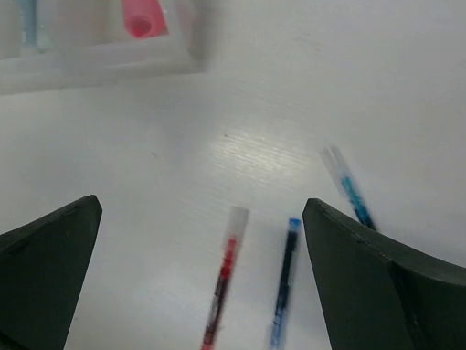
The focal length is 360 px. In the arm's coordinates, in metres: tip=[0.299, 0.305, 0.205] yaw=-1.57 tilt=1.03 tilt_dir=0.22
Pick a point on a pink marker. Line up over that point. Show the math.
Pink marker: at (142, 7)
Going straight down, the gripper lands at: (278, 206)
Error right in the image ≈ -0.115 m
Error up in the image ≈ 0.184 m
Image right, in the arm's axes = (cos(yaw), sin(yaw)) = (cos(-1.57), sin(-1.57)) = (0.001, -1.000)
Image up, in the arm's axes = (-sin(yaw), cos(yaw)) = (1.000, 0.001)
Move = error right × image right + error up × image up = -0.115 × (0.001, -1.000) + 0.184 × (1.000, 0.001) = (0.184, 0.115) m
New position = tip + move = (0.299, 0.305) + (0.184, 0.115) = (0.483, 0.420) m
Distance to move = √(0.184² + 0.115²) = 0.217 m
Lined up already (within 0.02 m)? 0.217 ≥ 0.02, so no
